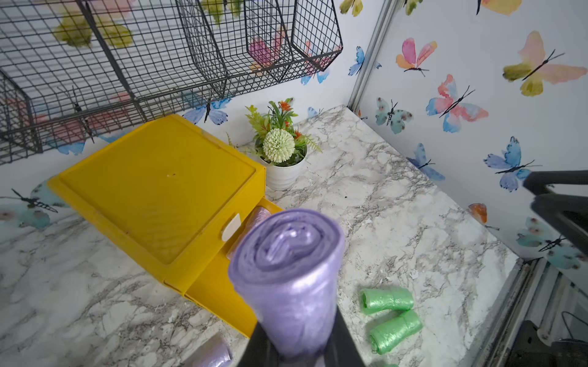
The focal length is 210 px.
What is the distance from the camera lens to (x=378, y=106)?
0.751 metres

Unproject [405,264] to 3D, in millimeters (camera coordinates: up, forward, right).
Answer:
(-176, 500, 264)

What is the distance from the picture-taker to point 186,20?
0.333 m

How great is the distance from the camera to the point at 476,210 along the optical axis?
0.639 metres

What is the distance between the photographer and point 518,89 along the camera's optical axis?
1.544 feet

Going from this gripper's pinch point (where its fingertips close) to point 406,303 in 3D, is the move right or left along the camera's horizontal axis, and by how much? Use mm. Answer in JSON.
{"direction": "right", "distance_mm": 226}

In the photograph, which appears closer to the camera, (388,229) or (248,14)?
(248,14)

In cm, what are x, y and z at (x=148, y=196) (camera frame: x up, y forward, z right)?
(-1.2, 25.9, -18.7)

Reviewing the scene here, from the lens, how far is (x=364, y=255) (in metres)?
0.497

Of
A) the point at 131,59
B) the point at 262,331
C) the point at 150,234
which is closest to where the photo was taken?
the point at 262,331

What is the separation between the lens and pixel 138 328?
0.363 metres

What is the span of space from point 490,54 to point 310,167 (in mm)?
495

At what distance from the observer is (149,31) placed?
31.2 centimetres

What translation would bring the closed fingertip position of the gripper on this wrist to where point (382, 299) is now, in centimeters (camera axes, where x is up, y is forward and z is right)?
(-16.5, 32.5, 17.4)

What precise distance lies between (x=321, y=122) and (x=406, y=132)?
0.294m

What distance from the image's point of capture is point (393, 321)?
1.333ft

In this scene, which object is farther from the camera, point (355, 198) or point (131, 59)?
point (355, 198)

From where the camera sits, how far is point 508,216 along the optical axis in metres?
0.583

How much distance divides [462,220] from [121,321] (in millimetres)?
833

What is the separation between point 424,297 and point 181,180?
539 millimetres

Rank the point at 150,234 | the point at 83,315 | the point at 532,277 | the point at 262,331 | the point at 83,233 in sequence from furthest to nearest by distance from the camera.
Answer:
the point at 532,277
the point at 83,233
the point at 83,315
the point at 150,234
the point at 262,331

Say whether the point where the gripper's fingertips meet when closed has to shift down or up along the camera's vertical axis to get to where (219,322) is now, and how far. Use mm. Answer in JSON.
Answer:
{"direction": "down", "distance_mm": 187}

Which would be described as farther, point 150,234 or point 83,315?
point 83,315

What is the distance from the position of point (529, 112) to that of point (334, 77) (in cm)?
48.9

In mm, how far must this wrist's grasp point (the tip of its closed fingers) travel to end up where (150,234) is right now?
220

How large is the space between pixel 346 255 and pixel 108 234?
0.431 m

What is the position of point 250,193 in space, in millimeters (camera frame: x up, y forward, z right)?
(-10, 315, -71)
